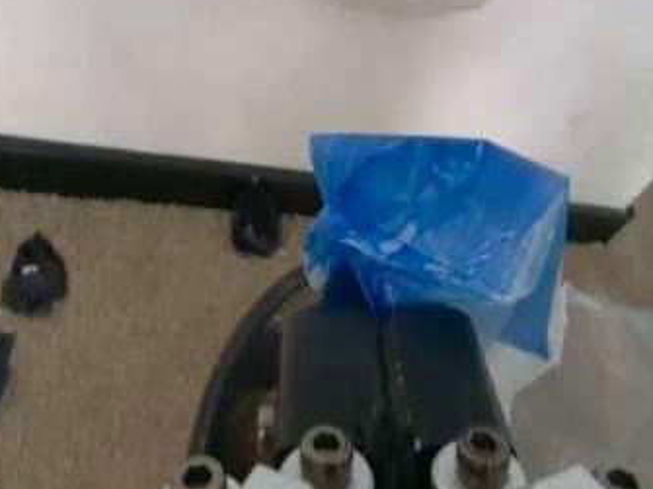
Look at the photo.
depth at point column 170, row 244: 58.9 centimetres
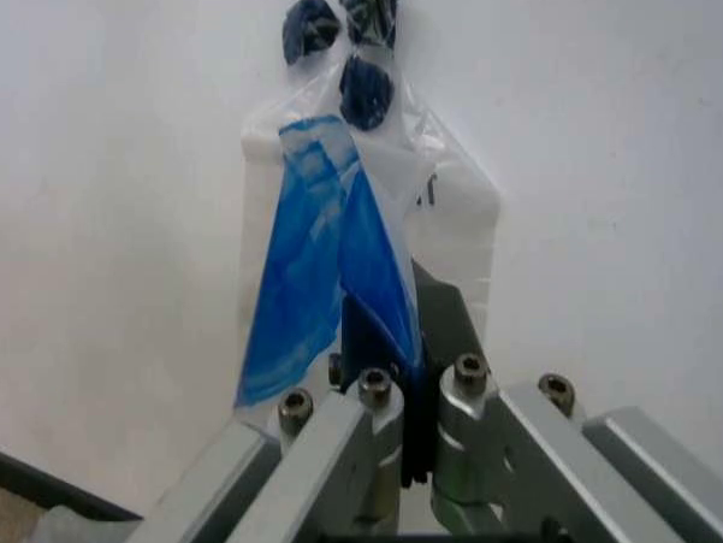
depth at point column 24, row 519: 62.8 centimetres
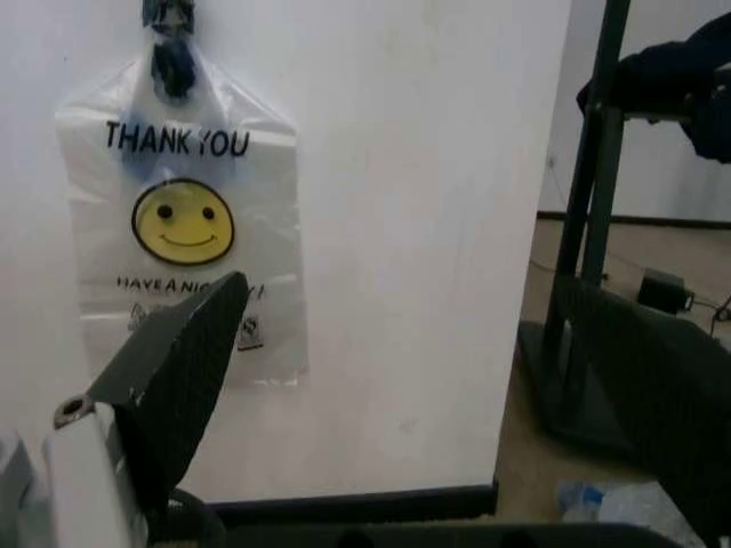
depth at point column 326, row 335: 55.5 centimetres
